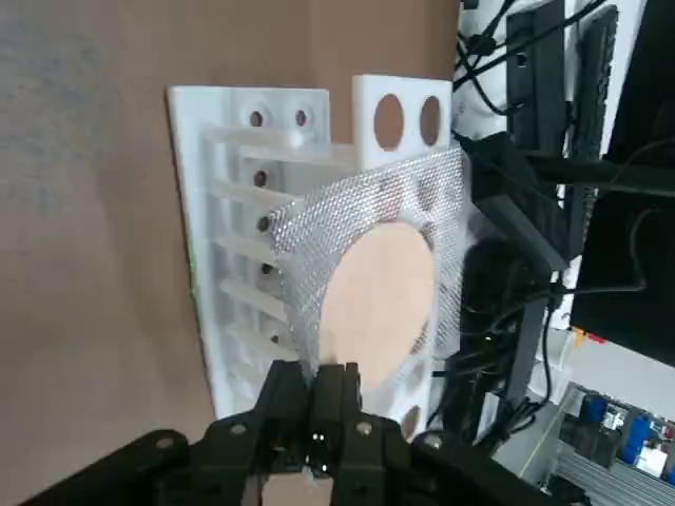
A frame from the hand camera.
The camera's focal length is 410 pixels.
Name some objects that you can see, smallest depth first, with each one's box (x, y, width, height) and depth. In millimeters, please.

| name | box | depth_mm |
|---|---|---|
| round wooden disc | [320, 222, 115, 167] | 189 |
| black monitor | [572, 0, 103, 367] | 587 |
| blue bin | [619, 416, 32, 49] | 5239 |

